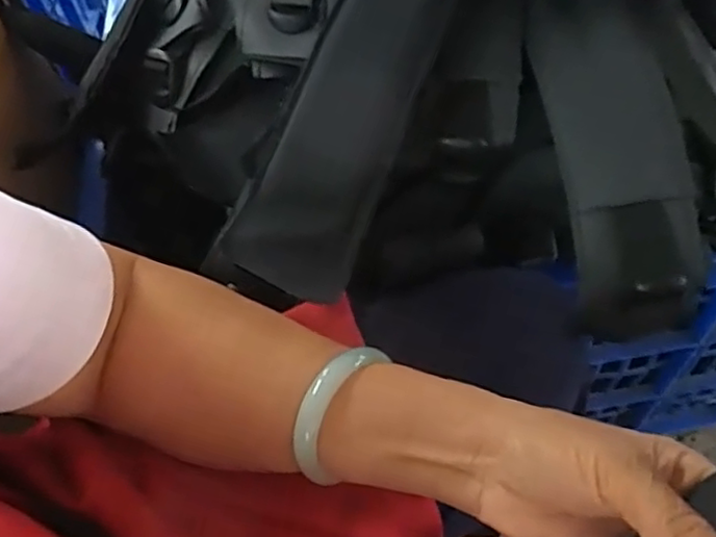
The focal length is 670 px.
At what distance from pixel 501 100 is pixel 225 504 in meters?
0.28

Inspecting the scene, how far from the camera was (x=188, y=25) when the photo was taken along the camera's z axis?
1.548 feet

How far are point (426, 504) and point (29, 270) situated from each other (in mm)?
232

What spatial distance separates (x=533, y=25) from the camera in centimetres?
39.5

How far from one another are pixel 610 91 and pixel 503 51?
6.8cm

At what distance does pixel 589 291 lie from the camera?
372 millimetres

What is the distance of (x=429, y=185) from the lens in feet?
1.32

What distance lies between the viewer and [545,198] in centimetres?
43.5

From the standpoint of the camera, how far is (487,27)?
0.40m

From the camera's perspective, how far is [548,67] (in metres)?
0.39

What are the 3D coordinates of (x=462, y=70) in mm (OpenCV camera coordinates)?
(64, -120, 406)

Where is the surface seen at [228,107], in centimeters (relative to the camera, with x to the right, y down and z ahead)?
(-8.5, -10.6, 44.6)

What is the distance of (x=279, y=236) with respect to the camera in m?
0.34

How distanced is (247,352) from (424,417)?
90 millimetres

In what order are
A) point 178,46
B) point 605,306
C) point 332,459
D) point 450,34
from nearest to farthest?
point 332,459, point 605,306, point 450,34, point 178,46

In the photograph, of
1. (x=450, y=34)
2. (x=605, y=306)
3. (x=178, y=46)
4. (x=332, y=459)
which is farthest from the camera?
(x=178, y=46)

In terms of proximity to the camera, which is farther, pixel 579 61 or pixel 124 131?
pixel 124 131

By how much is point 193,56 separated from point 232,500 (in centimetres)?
30.3

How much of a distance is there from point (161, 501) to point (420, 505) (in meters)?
0.14

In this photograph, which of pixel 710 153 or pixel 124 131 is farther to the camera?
pixel 124 131

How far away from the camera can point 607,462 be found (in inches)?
9.79

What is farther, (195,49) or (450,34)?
(195,49)

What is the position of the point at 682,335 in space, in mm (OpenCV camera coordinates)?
(307, 64, 618)
